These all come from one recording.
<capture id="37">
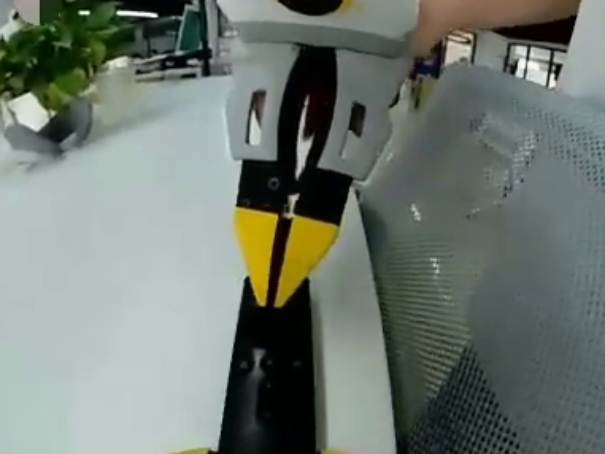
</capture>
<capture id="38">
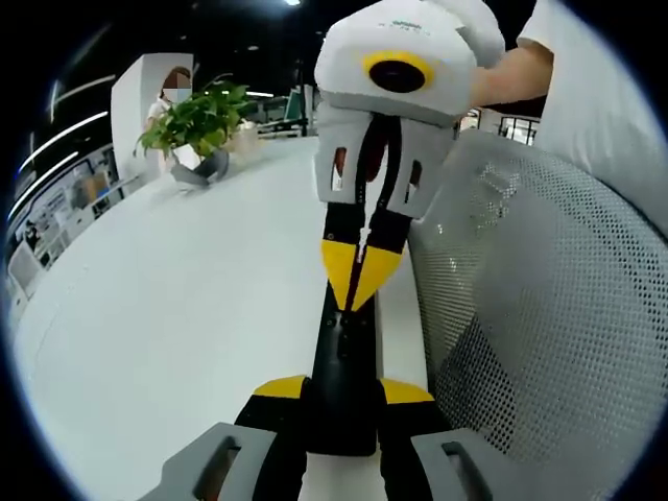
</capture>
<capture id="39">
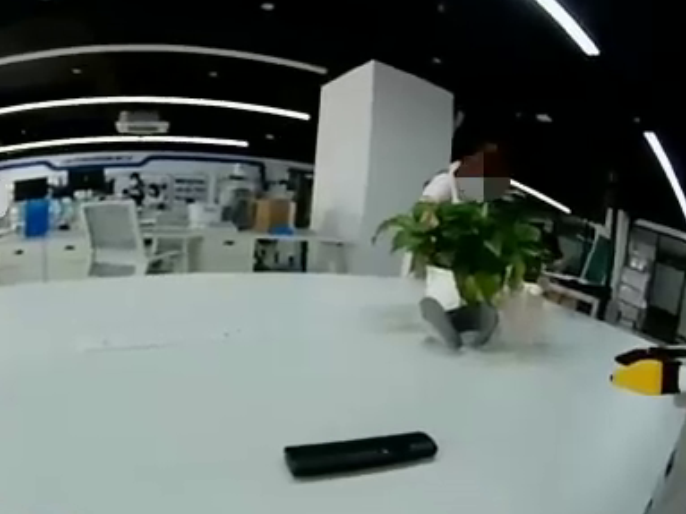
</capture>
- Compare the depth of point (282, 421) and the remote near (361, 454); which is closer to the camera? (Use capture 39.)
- the remote near (361, 454)
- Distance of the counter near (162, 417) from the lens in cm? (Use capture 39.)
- 33.1 centimeters
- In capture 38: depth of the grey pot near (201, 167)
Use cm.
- 47.0 centimeters
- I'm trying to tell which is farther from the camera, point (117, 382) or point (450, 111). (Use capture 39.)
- point (450, 111)
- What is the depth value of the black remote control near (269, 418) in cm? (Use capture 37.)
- 10.9 centimeters
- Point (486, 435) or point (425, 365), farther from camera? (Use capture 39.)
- point (425, 365)
